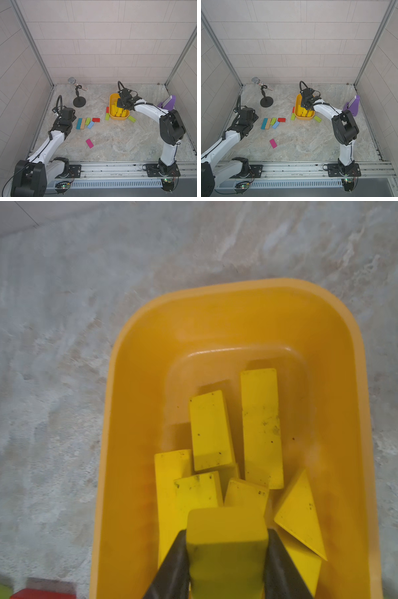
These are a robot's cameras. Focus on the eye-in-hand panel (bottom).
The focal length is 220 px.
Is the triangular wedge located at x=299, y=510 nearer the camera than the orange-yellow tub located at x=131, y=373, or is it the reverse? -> The triangular wedge
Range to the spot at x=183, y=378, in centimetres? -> ~22.0cm
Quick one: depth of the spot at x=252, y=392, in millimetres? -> ~181mm
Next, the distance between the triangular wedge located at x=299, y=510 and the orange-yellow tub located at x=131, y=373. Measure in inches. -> ~6.1in
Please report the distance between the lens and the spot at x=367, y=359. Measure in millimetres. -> ~172mm
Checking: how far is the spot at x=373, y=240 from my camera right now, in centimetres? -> ~18.7cm
